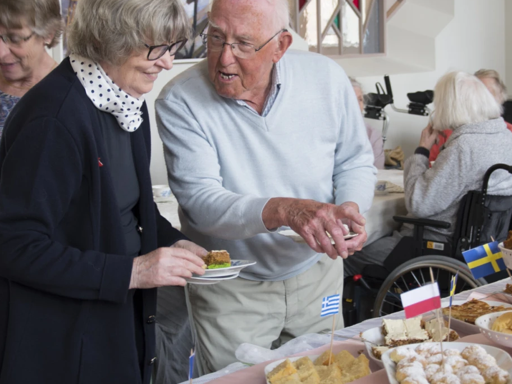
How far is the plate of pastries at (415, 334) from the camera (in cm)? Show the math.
Endpoints: (368, 355), (453, 330)
Physical size ~ 17.6 cm
Size in pixels = sqrt((453 - 368)**2 + (355 - 330)**2) = 89 px
Focal length ~ 760 px
Distance from the camera = focal length * physical size / size in pixels = 760 * 17.6 / 89 = 150.3 cm
